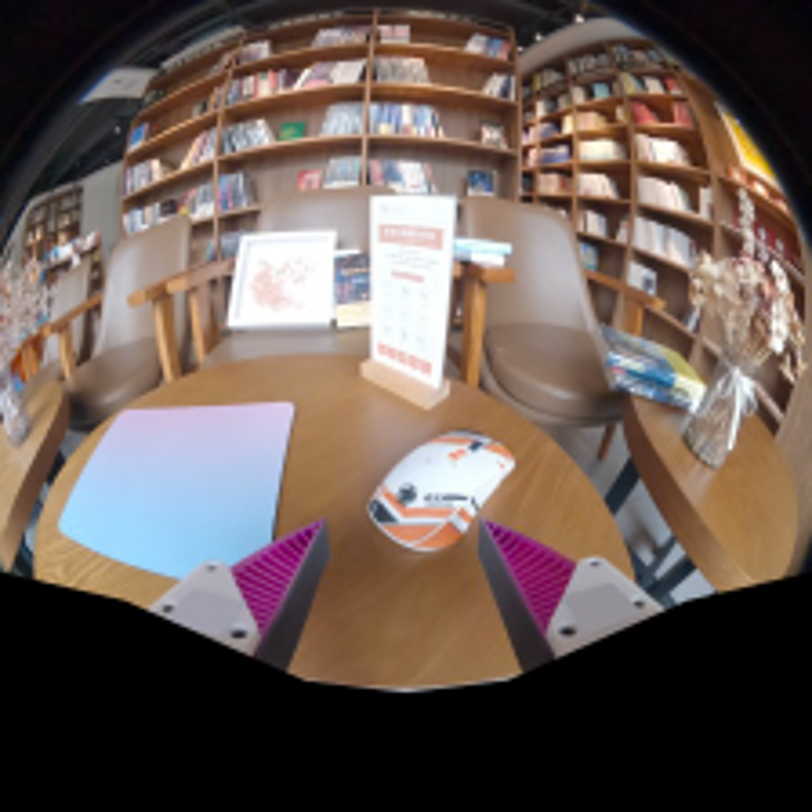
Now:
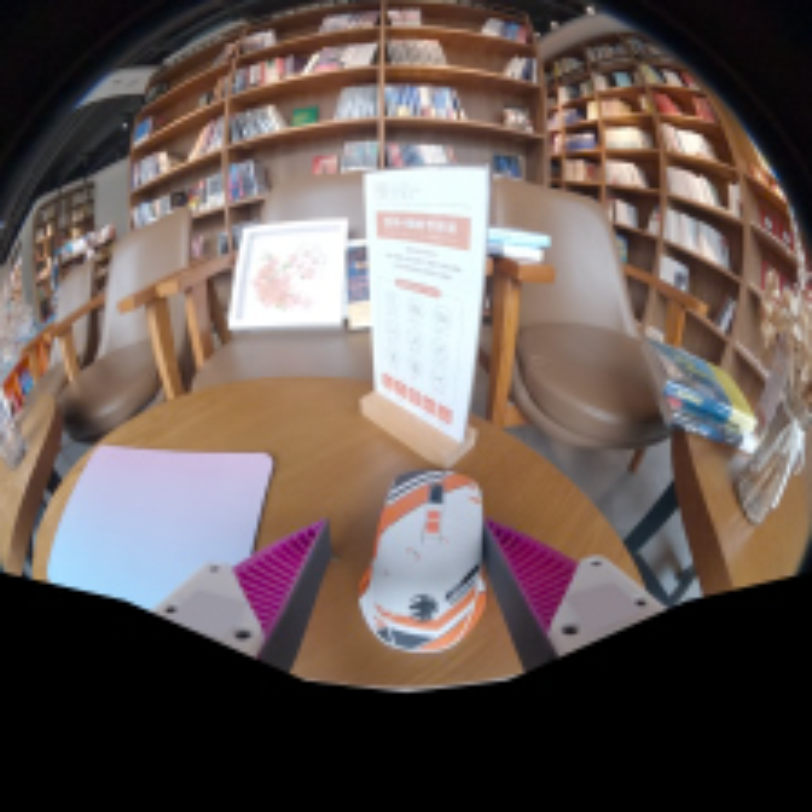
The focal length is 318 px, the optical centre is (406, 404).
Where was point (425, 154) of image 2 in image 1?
[404, 171]
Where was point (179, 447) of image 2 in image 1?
[207, 404]
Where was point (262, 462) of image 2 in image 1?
[285, 409]
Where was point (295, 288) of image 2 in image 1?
[288, 291]
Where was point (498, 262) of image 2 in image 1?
[467, 267]
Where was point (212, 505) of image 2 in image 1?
[244, 438]
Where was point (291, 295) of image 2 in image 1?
[285, 298]
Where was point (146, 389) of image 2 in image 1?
[150, 379]
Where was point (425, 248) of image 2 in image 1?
[413, 248]
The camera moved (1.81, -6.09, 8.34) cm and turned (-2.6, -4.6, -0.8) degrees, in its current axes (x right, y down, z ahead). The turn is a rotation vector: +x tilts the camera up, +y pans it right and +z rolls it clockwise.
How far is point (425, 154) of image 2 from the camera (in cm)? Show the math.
Same point in image 1: (404, 171)
Lens distortion: too large to triangulate
Depth ≈ 119.9 cm
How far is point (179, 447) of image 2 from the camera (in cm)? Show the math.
Same point in image 1: (207, 404)
Lens distortion: too large to triangulate
Depth ≈ 25.2 cm
